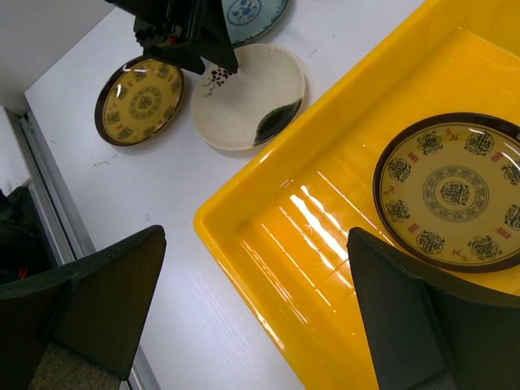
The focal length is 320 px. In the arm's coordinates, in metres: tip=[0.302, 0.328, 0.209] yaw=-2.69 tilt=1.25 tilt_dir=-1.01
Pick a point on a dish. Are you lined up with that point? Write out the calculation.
Dish: at (138, 101)
Going straight down, the gripper lands at: (320, 276)
Gap right in the picture ≈ -0.251 m
Gap up in the picture ≈ 0.255 m
Picture right, in the arm's axes = (cos(yaw), sin(yaw)) = (cos(-2.69), sin(-2.69)) = (-0.900, -0.436)
Picture up, in the arm's axes = (-sin(yaw), cos(yaw)) = (0.436, -0.900)
Move = gap right × picture right + gap up × picture up = -0.251 × (-0.900, -0.436) + 0.255 × (0.436, -0.900) = (0.337, -0.120) m
New position = tip + move = (0.302, 0.328) + (0.337, -0.120) = (0.639, 0.208) m
Length of the move = √(0.337² + (-0.120)²) = 0.358 m
Lined up (within 0.02 m)? 0.358 ≥ 0.02, so no
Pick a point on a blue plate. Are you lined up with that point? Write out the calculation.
Blue plate: at (249, 18)
Going straight down, the gripper lands at: (320, 276)
Gap right in the picture ≈ -0.077 m
Gap up in the picture ≈ 0.355 m
Picture right, in the arm's axes = (cos(yaw), sin(yaw)) = (cos(-2.69), sin(-2.69)) = (-0.900, -0.436)
Picture up, in the arm's axes = (-sin(yaw), cos(yaw)) = (0.436, -0.900)
Move = gap right × picture right + gap up × picture up = -0.077 × (-0.900, -0.436) + 0.355 × (0.436, -0.900) = (0.224, -0.286) m
New position = tip + move = (0.302, 0.328) + (0.224, -0.286) = (0.526, 0.042) m
Length of the move = √(0.224² + (-0.286)²) = 0.363 m
Lined up (within 0.02 m)? 0.363 ≥ 0.02, so no
